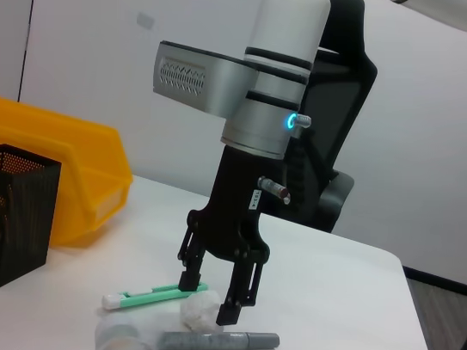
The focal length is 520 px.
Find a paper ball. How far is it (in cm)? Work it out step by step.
Pixel: (200, 309)
Endpoints: (200, 291), (200, 331)
Span in pixels = 331 - 291 = 40 px
Real span ≈ 3.6 cm
Depth = focal length * real span / span in pixels = 520 * 3.6 / 40 = 46.8 cm
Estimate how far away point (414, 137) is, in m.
2.33
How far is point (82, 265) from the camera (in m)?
0.55
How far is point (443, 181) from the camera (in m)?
2.37
